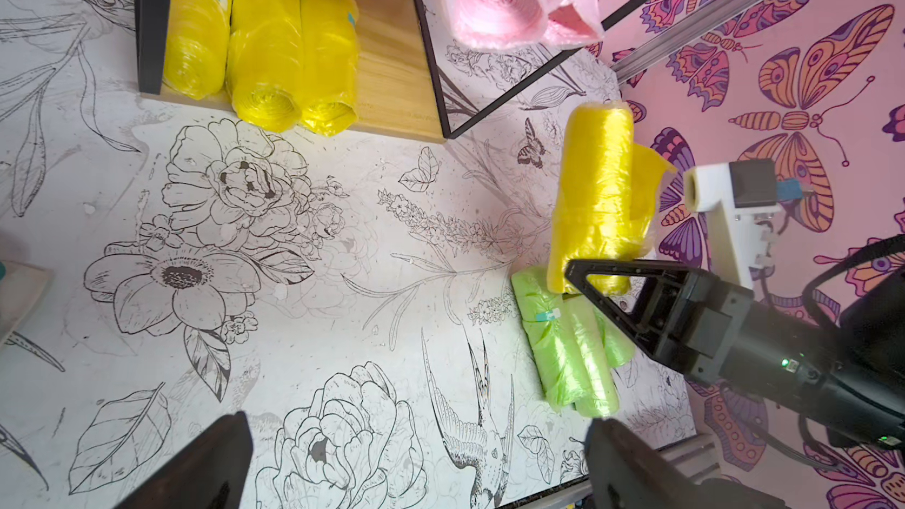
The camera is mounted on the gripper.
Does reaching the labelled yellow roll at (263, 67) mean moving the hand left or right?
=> left
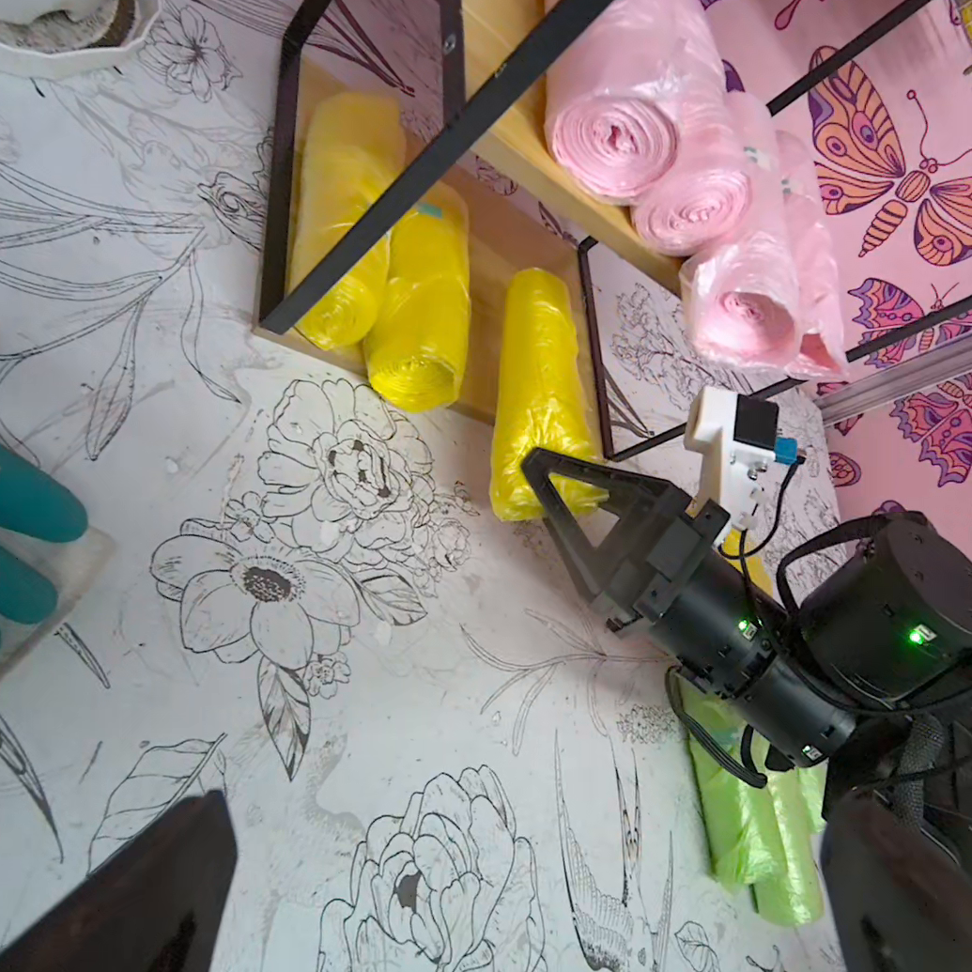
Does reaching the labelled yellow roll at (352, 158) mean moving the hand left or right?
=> left
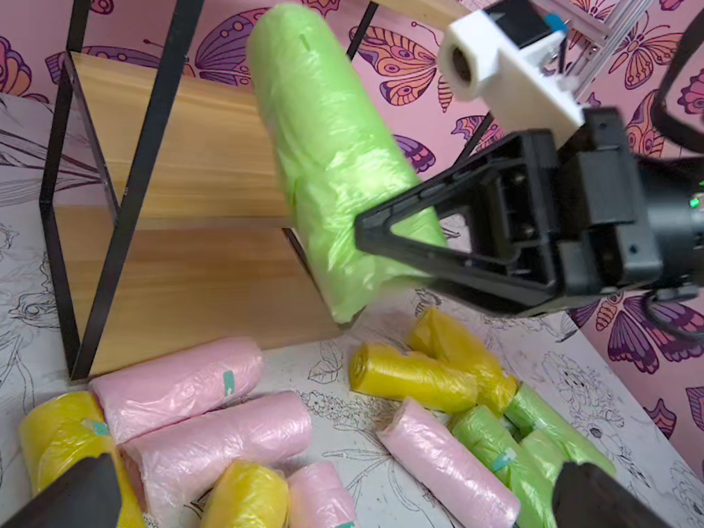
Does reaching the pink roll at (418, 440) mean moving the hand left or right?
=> right
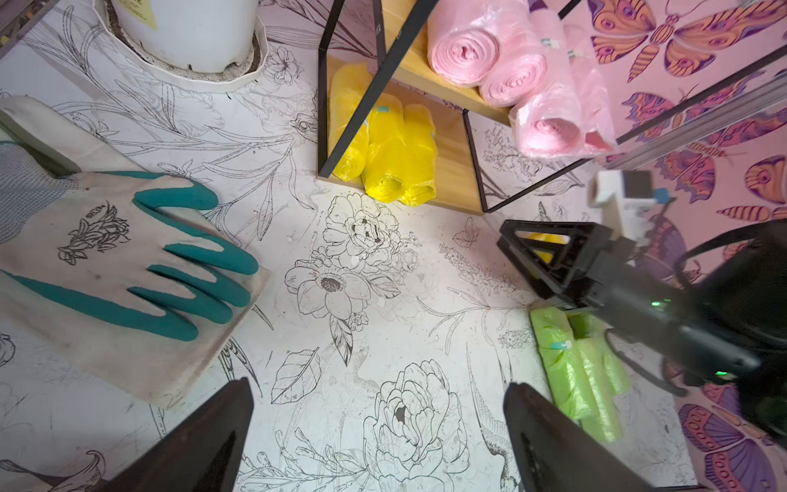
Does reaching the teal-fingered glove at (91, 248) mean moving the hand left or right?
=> left
